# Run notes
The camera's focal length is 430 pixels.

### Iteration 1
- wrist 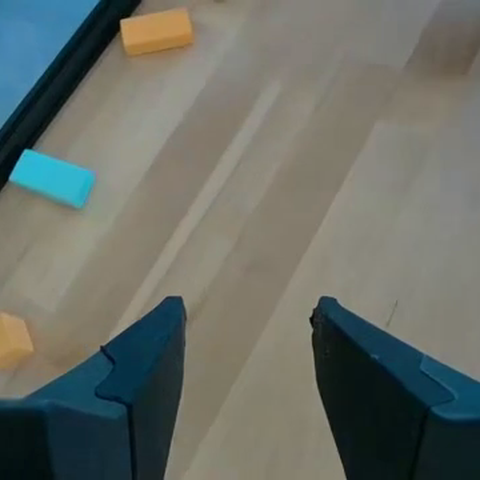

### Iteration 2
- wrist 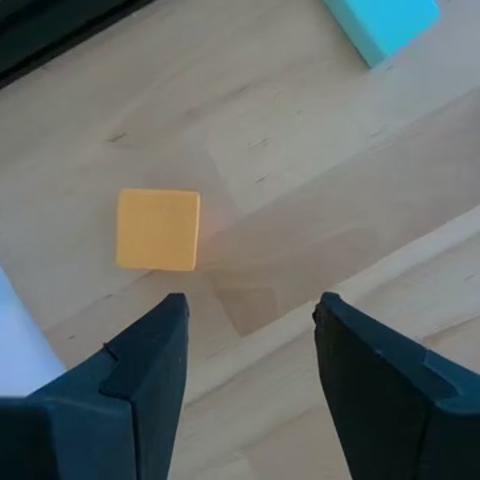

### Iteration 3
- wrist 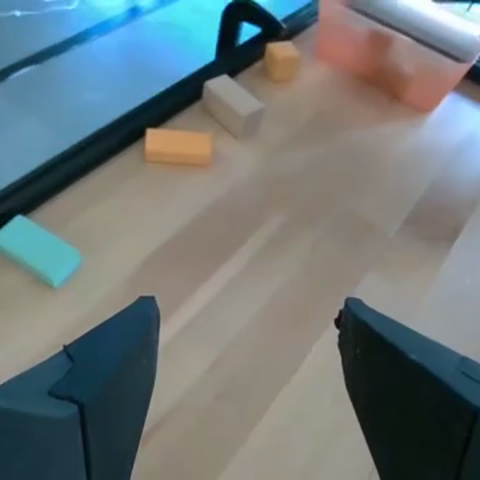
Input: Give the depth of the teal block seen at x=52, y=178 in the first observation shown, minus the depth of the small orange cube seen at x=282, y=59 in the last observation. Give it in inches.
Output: -5.5
